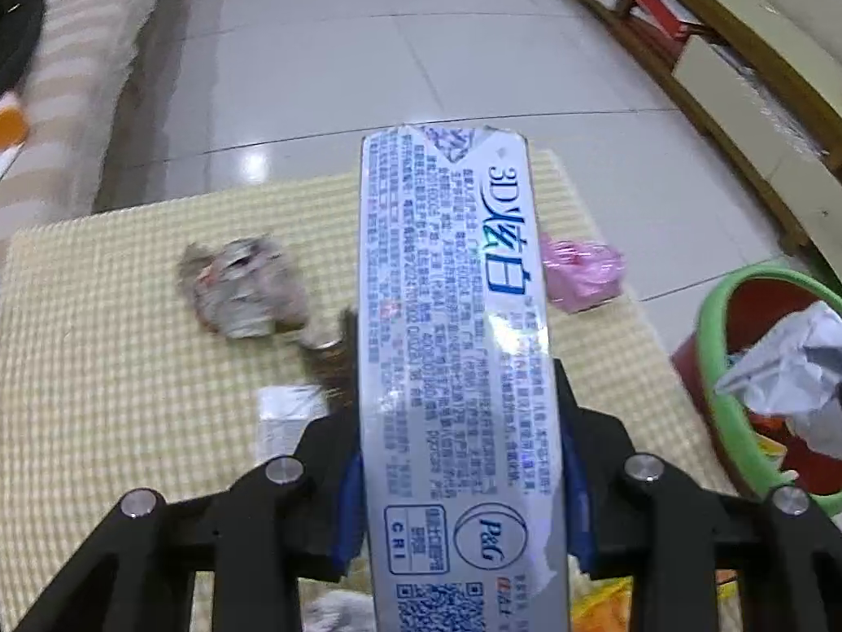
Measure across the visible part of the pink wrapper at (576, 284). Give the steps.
True span: about 5.8 cm
Edges: (572, 312), (584, 242)
Span in pixels = sqrt((584 - 572)^2 + (312 - 242)^2) = 71 px
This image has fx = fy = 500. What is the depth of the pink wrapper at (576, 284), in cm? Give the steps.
Distance from the camera = focal length * true span / span in pixels = 500 * 5.8 / 71 = 40.8 cm
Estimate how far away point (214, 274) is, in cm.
29.3
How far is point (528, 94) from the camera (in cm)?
137.5
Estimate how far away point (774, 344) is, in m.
0.153
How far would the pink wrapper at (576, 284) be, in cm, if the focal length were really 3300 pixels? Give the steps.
Distance from the camera = focal length * true span / span in pixels = 3300 * 5.8 / 71 = 269.6 cm
